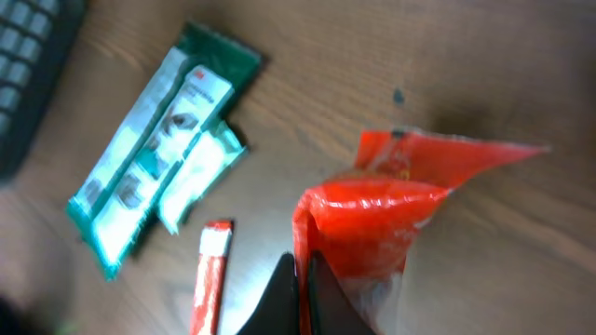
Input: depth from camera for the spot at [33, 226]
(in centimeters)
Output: That's 42.6 cm.
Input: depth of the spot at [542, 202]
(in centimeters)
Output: I'd say 24.7 cm.
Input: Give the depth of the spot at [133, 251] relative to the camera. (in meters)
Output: Maybe 0.365 m.
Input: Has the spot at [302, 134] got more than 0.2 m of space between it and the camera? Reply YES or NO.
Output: YES.
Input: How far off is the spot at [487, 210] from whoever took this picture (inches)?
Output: About 10.2 in.
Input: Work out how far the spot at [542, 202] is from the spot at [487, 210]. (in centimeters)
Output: Roughly 4.1 cm.
